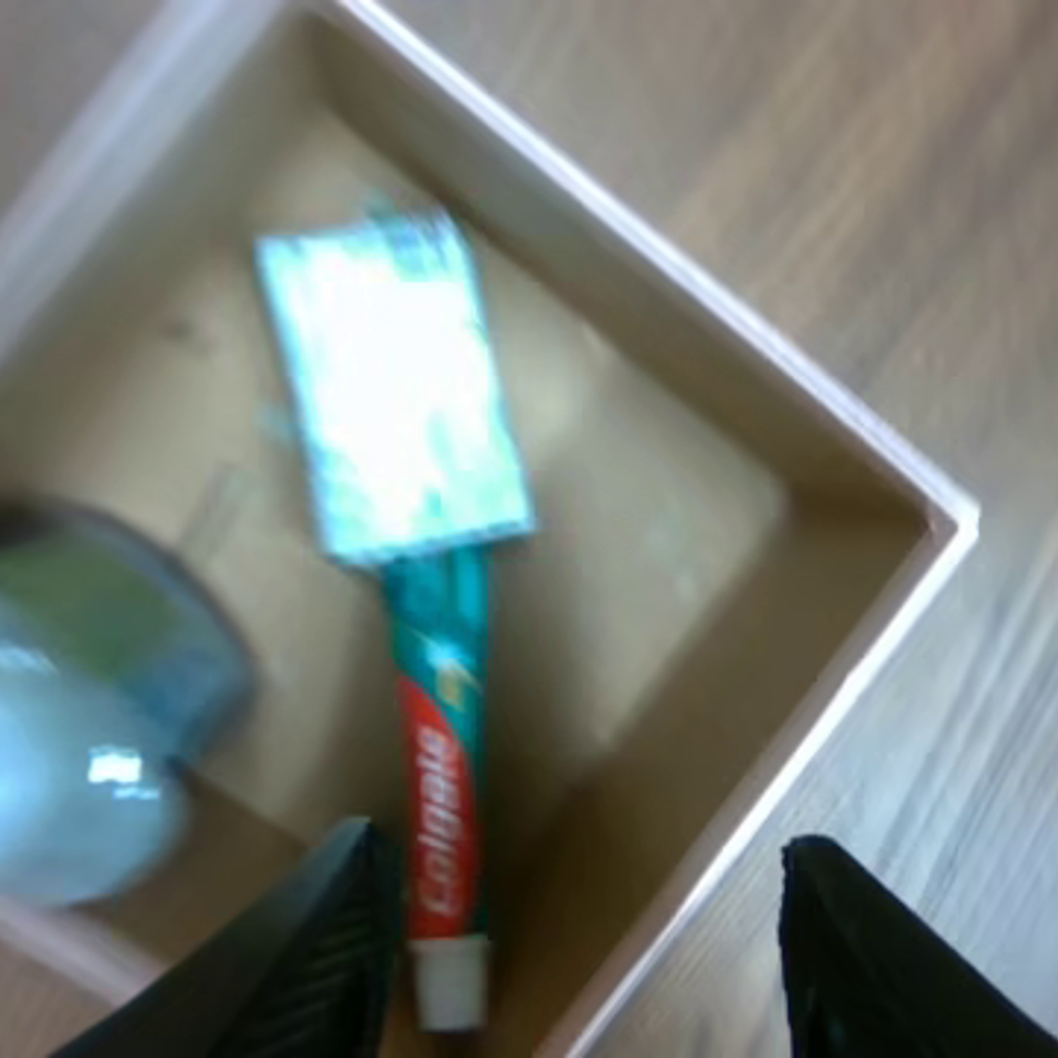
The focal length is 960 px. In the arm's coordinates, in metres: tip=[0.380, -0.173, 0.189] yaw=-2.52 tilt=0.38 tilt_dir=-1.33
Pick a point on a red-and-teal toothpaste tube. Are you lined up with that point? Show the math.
Red-and-teal toothpaste tube: at (436, 586)
Spot straight below the gripper: (488, 577)
Offset right in the picture ≈ -0.014 m
Offset up in the picture ≈ -0.001 m
Picture right, in the arm's axes = (cos(yaw), sin(yaw)) = (cos(-2.52), sin(-2.52)) = (-0.813, -0.582)
Picture up, in the arm's axes = (-sin(yaw), cos(yaw)) = (0.582, -0.813)
Move = offset right * picture right + offset up * picture up = -0.014 * (-0.813, -0.582) + (-0.001) * (0.582, -0.813) = (0.011, 0.009) m
New position = tip + move = (0.380, -0.173) + (0.011, 0.009) = (0.391, -0.164) m
Length of the move = sqrt(0.011^2 + 0.009^2) = 0.014 m
Lined up (within 0.02 m)? 0.014 < 0.02, so yes
